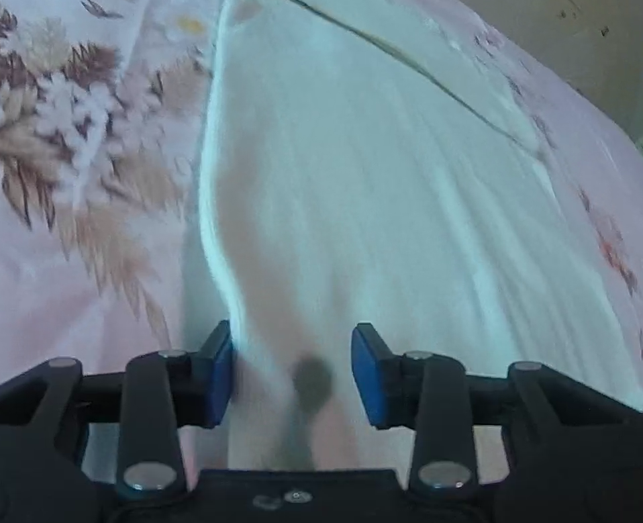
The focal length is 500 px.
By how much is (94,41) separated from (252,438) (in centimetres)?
18.6

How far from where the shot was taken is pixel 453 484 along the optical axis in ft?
0.205

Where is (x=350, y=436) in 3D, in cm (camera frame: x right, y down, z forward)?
(1.0, 6.1, 16.7)

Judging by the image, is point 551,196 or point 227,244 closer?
point 227,244

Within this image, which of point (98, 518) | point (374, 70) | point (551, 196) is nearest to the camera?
point (98, 518)

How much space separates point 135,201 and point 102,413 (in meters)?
0.096

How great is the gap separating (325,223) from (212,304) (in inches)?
3.00

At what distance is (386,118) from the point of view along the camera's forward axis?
1.067 feet

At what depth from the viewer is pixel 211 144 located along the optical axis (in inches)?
8.11

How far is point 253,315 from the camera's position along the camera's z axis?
0.172 m

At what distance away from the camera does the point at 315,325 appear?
0.186 meters

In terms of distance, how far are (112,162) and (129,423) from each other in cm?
12.4

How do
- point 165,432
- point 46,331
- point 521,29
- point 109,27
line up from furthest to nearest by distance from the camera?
1. point 521,29
2. point 109,27
3. point 46,331
4. point 165,432

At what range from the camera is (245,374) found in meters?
0.157

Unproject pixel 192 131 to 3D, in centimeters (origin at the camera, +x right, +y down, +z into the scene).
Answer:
(-5.6, -5.6, 20.7)

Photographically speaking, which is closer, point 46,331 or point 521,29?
point 46,331

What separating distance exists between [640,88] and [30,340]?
3.022 metres

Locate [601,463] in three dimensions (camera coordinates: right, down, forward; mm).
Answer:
(41, 31, 62)

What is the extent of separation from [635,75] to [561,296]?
2.630 m

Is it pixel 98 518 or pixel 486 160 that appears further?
pixel 486 160

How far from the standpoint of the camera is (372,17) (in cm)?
43.8

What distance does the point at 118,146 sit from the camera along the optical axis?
0.584 feet

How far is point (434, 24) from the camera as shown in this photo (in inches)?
22.26
